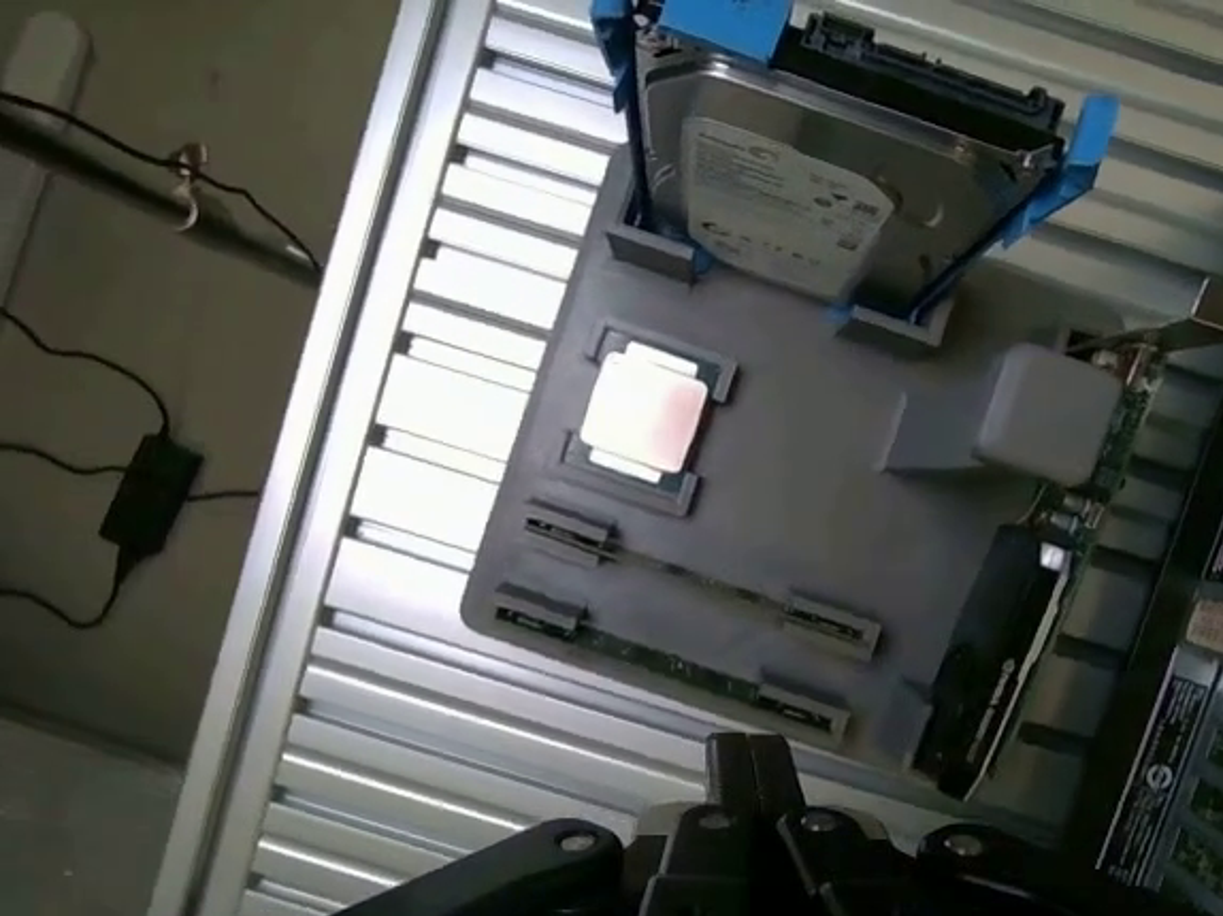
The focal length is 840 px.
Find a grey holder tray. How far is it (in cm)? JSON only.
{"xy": [810, 478], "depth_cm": 33.7}
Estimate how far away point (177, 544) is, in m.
1.220
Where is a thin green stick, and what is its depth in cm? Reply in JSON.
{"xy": [663, 659], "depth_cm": 34.3}
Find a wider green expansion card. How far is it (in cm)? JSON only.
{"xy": [1021, 599], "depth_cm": 26.8}
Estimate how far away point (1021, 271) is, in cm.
33.8
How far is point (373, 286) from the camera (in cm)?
34.9
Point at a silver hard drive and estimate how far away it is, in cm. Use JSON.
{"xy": [819, 182], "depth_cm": 22.4}
